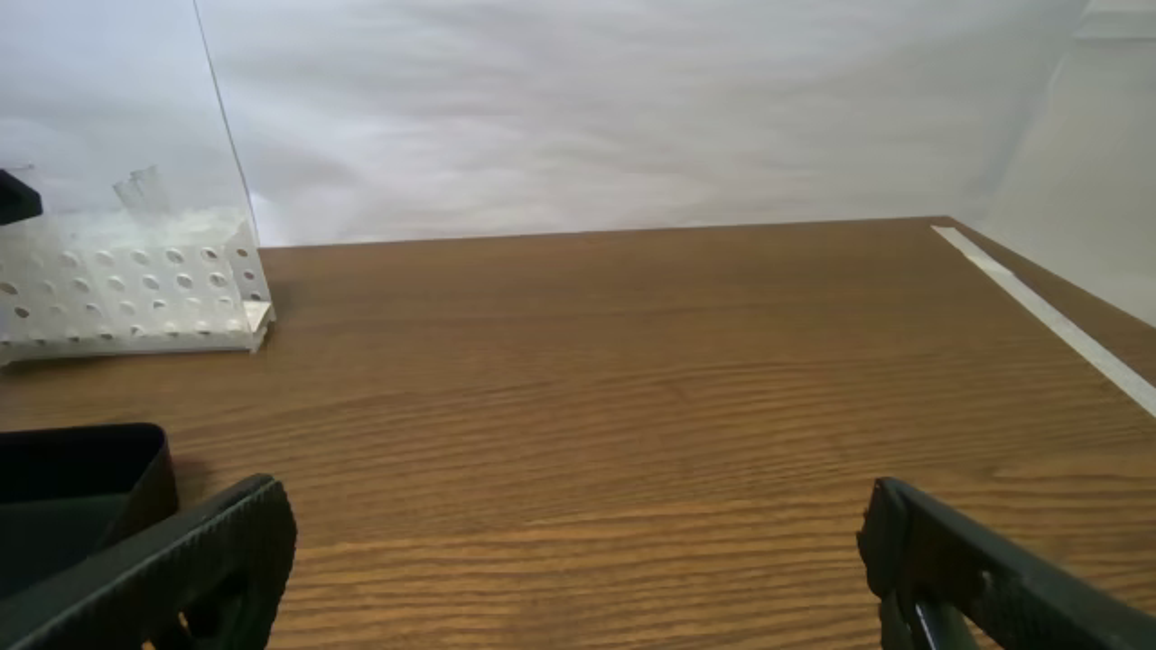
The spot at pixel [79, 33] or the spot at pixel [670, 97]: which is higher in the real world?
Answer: spot at pixel [79, 33]
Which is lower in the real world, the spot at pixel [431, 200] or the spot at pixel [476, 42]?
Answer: spot at pixel [431, 200]
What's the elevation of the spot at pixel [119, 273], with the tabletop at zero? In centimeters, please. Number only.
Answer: 6.7
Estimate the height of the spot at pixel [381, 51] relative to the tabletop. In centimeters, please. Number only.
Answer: 18.2
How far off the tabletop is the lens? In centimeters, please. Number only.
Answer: 25.6
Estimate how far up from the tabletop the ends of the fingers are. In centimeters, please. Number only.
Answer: 17.7
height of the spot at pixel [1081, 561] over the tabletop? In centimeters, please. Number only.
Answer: 0.0
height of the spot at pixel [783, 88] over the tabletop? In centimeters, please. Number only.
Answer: 14.9
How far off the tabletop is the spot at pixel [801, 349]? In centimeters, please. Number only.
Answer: 0.0
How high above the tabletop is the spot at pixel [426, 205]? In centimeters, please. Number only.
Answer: 3.9
